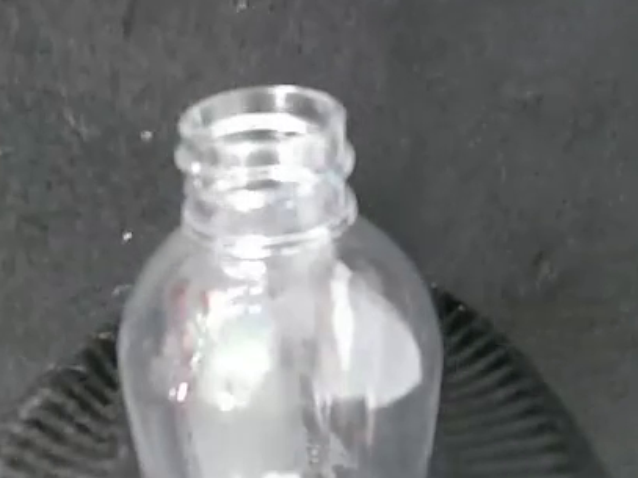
<question>I'd like to know which is nearer the camera: pixel 173,188 or pixel 619,334.</question>
<answer>Pixel 173,188.</answer>
<question>depth from camera for pixel 21,391
Report lengths in cm.</question>
<answer>14.1 cm.</answer>
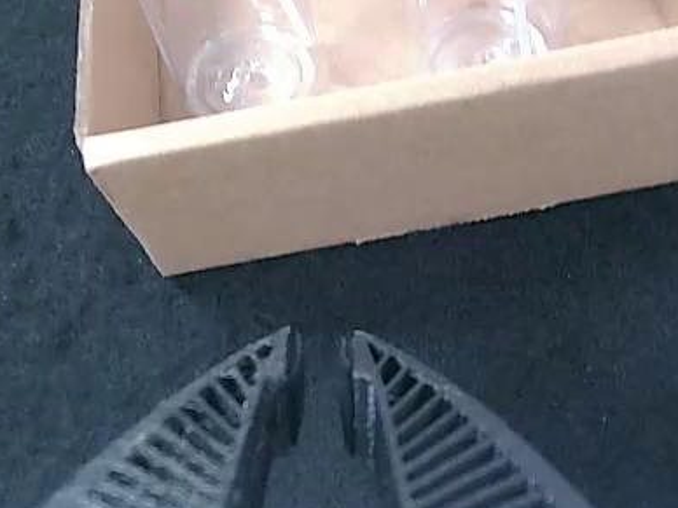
<question>I'd like to know which is nearer the camera: pixel 172,91 or pixel 518,308.</question>
<answer>Pixel 518,308.</answer>
<question>depth from camera for pixel 4,446
Report lengths in cm.</question>
<answer>18.4 cm.</answer>
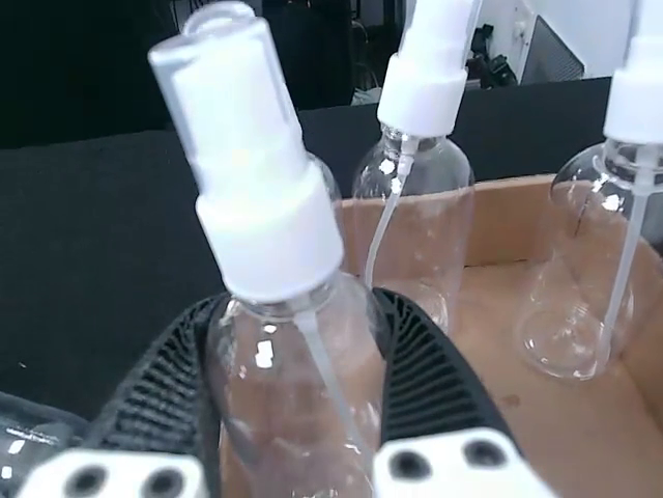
<question>I'd like to know which is nearer the camera: the capped bottle near 280,405 or pixel 415,200.</question>
<answer>The capped bottle near 280,405.</answer>
<question>depth from camera for pixel 133,97
Report lengths in cm.</question>
<answer>68.5 cm.</answer>
